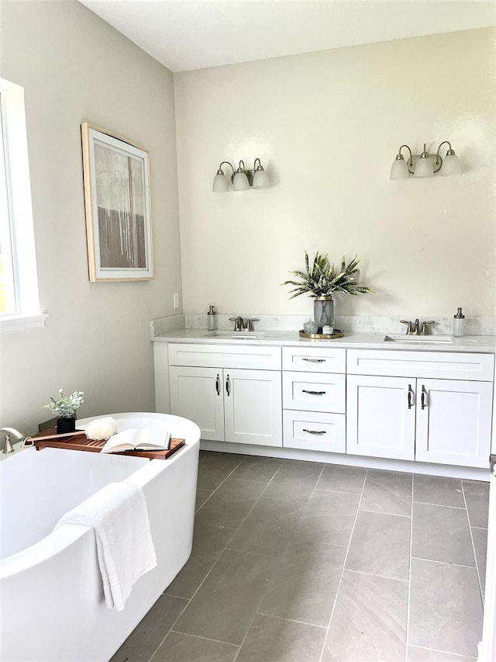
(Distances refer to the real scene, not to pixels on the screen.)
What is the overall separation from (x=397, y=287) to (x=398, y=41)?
1595 millimetres

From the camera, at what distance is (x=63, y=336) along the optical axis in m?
2.56

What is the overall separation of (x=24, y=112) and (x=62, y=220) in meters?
0.52

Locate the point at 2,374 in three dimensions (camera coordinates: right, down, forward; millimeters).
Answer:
(-1089, 193, 2158)

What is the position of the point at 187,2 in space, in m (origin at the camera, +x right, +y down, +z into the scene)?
(-0.33, -1.79, 2.66)

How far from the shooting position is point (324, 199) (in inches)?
136

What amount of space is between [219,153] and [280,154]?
476 millimetres

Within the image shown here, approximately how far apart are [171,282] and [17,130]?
164 centimetres

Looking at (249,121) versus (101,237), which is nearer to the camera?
(101,237)

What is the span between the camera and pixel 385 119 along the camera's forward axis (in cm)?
326

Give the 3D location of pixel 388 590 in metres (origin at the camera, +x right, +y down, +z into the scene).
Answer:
(0.56, 1.03, 1.94)

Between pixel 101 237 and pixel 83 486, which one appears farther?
pixel 101 237

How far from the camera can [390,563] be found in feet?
6.94

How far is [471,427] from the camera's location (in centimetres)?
281

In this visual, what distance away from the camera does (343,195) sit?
11.2ft

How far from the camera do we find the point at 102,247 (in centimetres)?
283

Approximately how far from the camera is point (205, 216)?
3.77 metres

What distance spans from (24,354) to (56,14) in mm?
1709

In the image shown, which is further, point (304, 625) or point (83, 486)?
point (83, 486)

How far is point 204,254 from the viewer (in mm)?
3797

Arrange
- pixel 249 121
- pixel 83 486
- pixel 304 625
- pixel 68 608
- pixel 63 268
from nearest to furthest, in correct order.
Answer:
1. pixel 68 608
2. pixel 304 625
3. pixel 83 486
4. pixel 63 268
5. pixel 249 121

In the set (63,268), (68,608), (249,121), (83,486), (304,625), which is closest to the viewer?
(68,608)

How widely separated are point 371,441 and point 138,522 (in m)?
1.79
